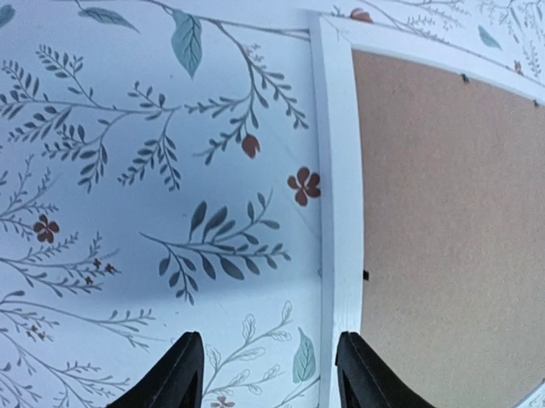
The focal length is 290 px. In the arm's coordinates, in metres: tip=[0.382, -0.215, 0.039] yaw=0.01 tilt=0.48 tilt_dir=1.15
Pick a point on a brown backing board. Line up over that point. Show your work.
Brown backing board: pixel (453, 149)
Where the gripper would land: (254, 308)
Gap right in the image ≈ 0.124 m
Gap up in the image ≈ 0.082 m
Image right, in the arm's axes = (cos(yaw), sin(yaw)) = (cos(0.01), sin(0.01)) = (1.000, 0.010)
Image up, in the arm's axes = (-sin(yaw), cos(yaw)) = (-0.010, 1.000)
Move = gap right × image right + gap up × image up = 0.124 × (1.000, 0.010) + 0.082 × (-0.010, 1.000) = (0.123, 0.083) m
Target = tip + move = (0.382, -0.215) + (0.123, 0.083) = (0.505, -0.132) m
Length of the move = √(0.123² + 0.083²) = 0.148 m
Lined up already (within 0.02 m)? 0.148 ≥ 0.02, so no
